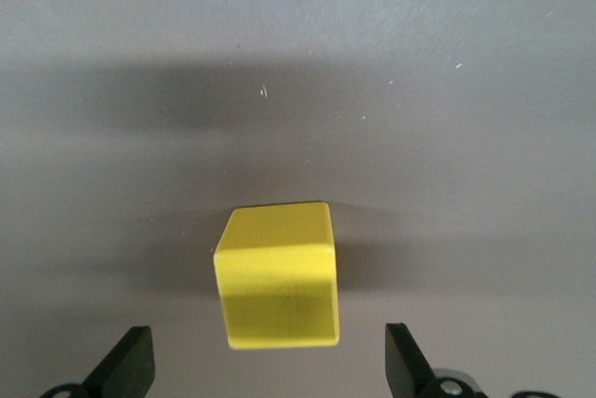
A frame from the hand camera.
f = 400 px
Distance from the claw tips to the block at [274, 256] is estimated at 3.3 cm.
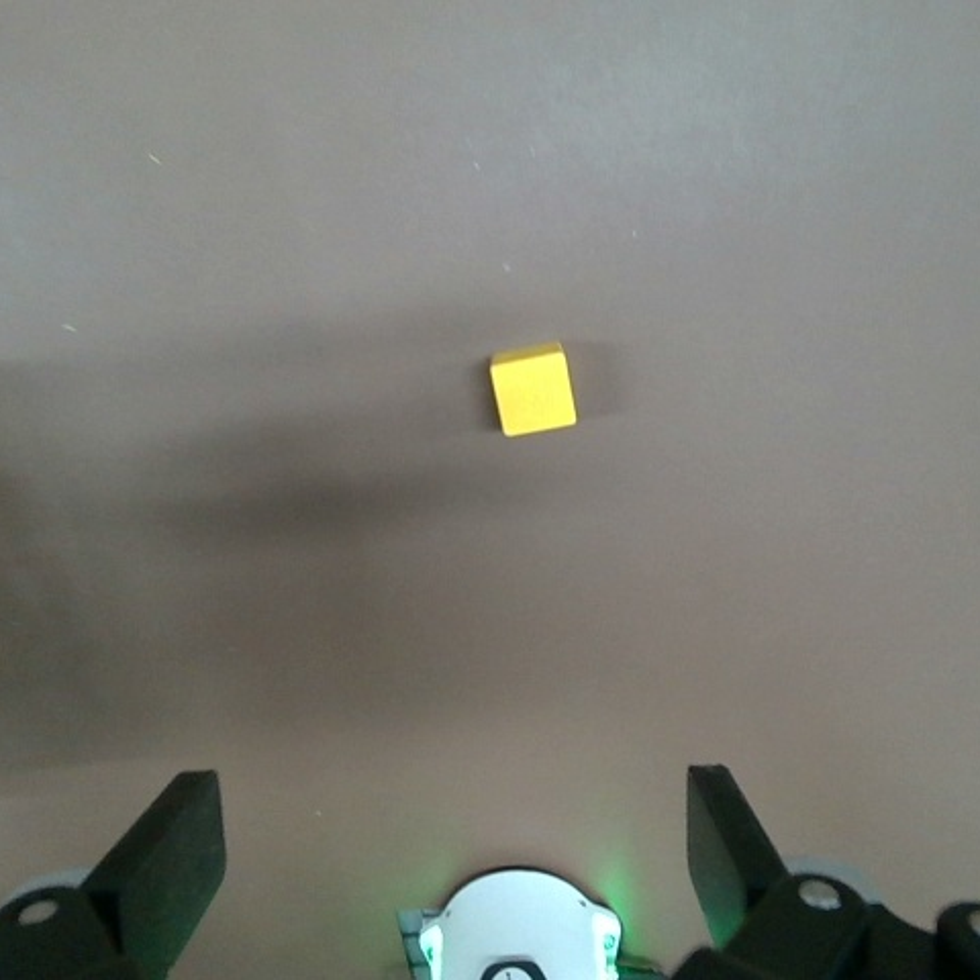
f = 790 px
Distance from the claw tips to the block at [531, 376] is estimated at 39.3 cm.
